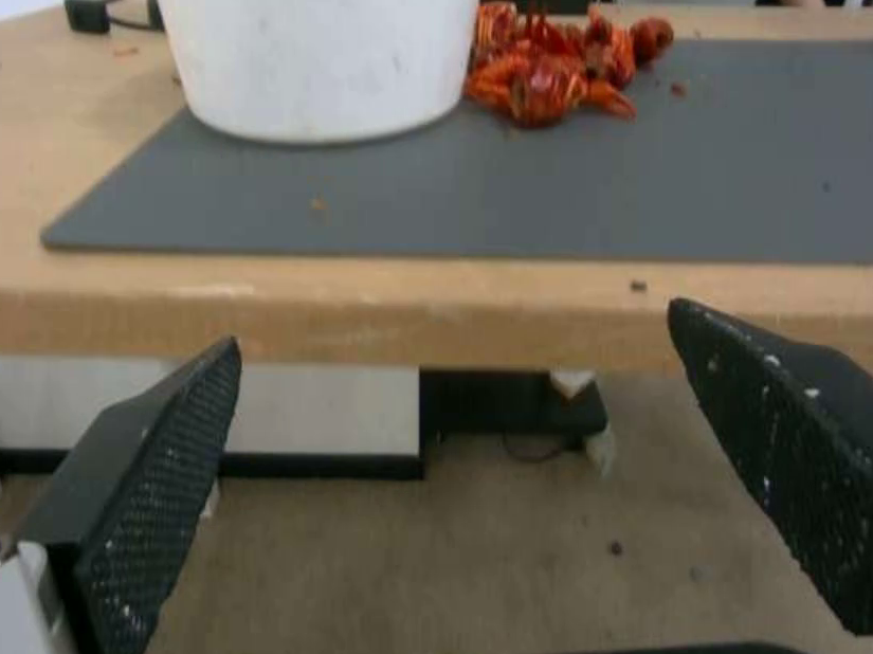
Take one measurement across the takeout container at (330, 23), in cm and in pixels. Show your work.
Actual size ≈ 17.2 cm
Endpoints: (165, 23), (472, 23)
Size in pixels = 472 - 165 = 307 px
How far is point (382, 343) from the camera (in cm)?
18.4
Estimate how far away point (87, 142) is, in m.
0.295
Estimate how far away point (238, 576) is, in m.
0.976
